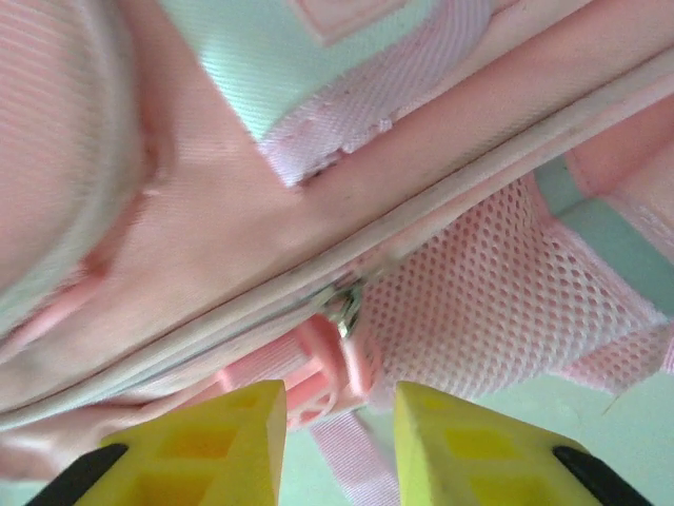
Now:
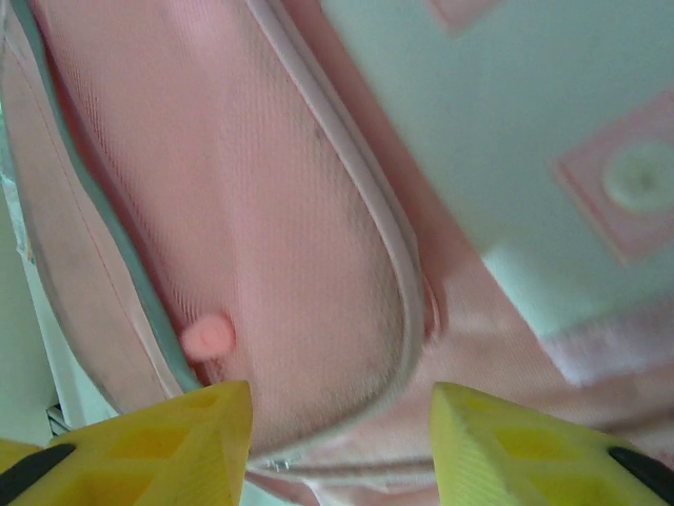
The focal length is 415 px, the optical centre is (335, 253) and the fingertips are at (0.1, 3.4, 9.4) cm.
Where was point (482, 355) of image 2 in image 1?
[214, 187]
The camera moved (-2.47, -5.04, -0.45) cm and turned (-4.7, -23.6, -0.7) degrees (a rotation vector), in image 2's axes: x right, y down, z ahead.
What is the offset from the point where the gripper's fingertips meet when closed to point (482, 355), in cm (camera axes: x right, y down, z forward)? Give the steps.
In image 1: (214, 187)
Lens distortion: small
Corrected for the turn = (214, 187) rotated by (4.7, 23.6, 0.7) degrees = (389, 153)
Parallax in y = 153 - 355 = -202 px
Pixels from centre = 153 - 253 = -100 px
Depth = (focal length · move down - pixels from centre · move ahead) / parallax = (415 · (-5.04) - (-100) · (-0.45)) / (-202) = (-2091.6 - 45) / (-202) = -2136.6 / (-202) = 10.6 cm
Right of the camera = (x - centre x) · depth / focal length = (482 - 335) · 10.6 / 415 = 3.8 cm
Down from the camera = (y - centre y) · depth / focal length = (355 - 253) · 10.6 / 415 = 2.6 cm
Offset = (right, down, depth) - fingertips = (3.8, 2.6, 10.6) - (0.1, 3.4, 9.4) = (3.7, -0.8, 1.2) cm
Between the fingers? maybe
